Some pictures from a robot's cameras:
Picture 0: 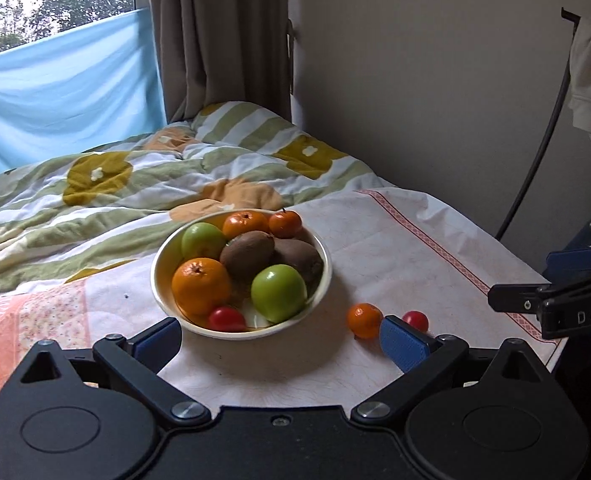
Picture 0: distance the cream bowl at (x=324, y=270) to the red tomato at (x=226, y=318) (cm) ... 12
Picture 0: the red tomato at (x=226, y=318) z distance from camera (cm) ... 28
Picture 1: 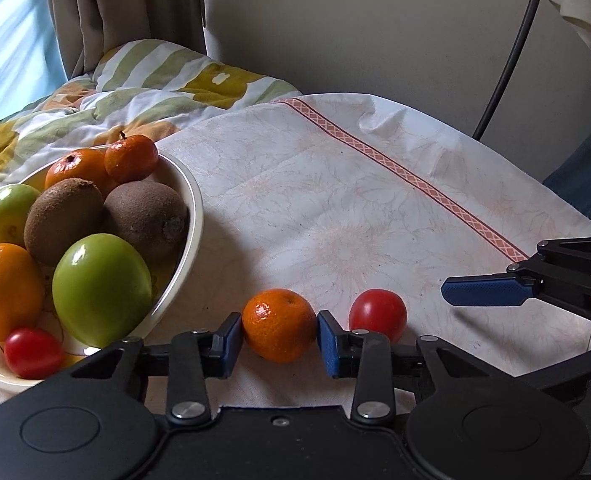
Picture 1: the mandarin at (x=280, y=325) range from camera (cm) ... 13
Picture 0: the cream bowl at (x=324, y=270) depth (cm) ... 34
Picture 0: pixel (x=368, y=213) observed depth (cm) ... 48
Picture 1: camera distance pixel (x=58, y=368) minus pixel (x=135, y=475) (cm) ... 8
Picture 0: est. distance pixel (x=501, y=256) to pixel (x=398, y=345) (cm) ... 33
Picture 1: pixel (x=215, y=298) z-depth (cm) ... 18
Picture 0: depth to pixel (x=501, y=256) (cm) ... 35
